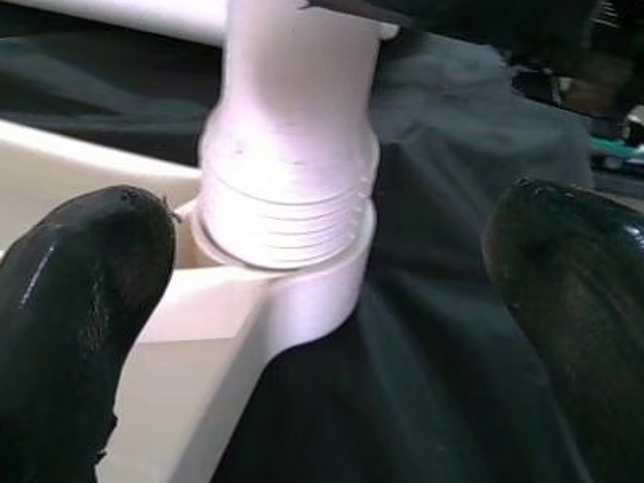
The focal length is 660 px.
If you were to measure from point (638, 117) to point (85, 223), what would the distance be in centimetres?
10.9

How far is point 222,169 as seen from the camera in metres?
0.200

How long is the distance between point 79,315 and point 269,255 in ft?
0.475

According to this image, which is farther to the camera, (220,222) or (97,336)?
(220,222)

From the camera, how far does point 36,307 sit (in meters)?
0.064

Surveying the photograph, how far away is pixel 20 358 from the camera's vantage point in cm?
6.0

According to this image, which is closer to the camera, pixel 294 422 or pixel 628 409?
pixel 628 409

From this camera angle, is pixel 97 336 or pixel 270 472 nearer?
pixel 97 336

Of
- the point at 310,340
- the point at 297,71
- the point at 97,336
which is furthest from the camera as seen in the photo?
the point at 310,340

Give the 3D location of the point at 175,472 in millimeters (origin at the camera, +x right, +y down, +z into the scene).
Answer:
(-42, 65, 185)

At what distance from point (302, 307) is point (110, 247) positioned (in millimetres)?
153

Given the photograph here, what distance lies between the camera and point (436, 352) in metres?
0.250

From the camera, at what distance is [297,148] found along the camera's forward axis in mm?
189

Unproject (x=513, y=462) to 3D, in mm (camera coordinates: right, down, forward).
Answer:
(62, 72, 224)

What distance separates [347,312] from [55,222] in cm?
17.8

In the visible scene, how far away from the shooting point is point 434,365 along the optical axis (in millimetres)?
246

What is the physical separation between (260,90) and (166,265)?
9.4cm

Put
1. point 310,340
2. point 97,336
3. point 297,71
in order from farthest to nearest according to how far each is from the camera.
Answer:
point 310,340 → point 297,71 → point 97,336

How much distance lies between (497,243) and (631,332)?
31mm

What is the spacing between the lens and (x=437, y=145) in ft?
1.172

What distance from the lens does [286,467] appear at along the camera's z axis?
0.210 m

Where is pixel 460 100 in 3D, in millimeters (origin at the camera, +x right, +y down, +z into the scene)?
(83, -86, 393)

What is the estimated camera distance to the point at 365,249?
0.236 meters
